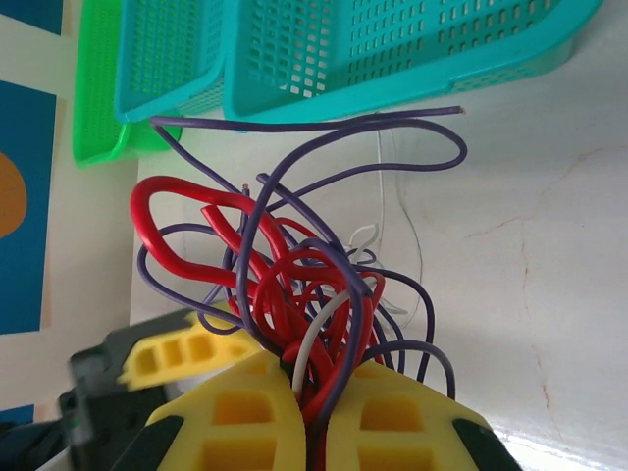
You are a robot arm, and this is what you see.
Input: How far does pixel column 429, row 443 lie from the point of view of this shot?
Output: In this image, the depth of pixel column 429, row 443 is roughly 58 millimetres.
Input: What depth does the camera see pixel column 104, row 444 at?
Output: From where the picture was taken, pixel column 104, row 444 is about 171 millimetres away.
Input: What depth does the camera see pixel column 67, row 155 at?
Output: The range from the camera to pixel column 67, row 155 is 685 millimetres.
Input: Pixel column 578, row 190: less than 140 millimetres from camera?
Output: No.
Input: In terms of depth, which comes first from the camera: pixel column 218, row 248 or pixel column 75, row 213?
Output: In the depth comparison of pixel column 218, row 248 and pixel column 75, row 213, the closer one is pixel column 218, row 248.
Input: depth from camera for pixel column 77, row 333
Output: Pixel column 77, row 333 has a depth from the camera of 691 millimetres.
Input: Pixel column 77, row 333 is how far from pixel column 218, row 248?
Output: Pixel column 218, row 248 and pixel column 77, row 333 sit about 389 millimetres from each other.
